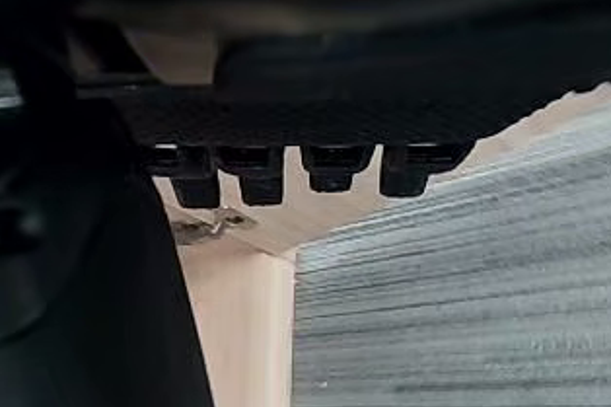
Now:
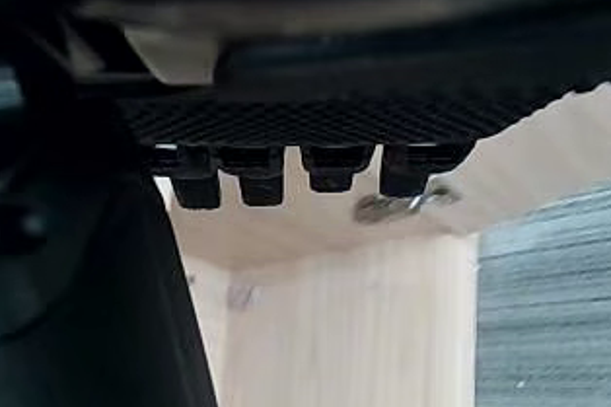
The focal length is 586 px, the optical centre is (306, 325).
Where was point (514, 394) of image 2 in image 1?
[319, 393]
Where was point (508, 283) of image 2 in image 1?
[318, 295]
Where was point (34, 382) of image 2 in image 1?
on the gripper
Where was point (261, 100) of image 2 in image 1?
on the gripper
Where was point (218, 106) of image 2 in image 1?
on the gripper
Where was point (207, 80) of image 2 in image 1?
on the gripper
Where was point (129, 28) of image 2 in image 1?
on the gripper
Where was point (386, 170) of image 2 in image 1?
on the gripper
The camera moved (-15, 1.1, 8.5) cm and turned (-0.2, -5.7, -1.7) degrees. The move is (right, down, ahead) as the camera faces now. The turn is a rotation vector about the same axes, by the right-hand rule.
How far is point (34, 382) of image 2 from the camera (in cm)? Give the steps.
Same point in image 1: it moves with the camera, so can't triangulate
Depth ≈ 4.9 cm
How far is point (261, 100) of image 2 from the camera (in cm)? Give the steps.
Same point in image 1: it moves with the camera, so can't triangulate
Depth ≈ 6.4 cm
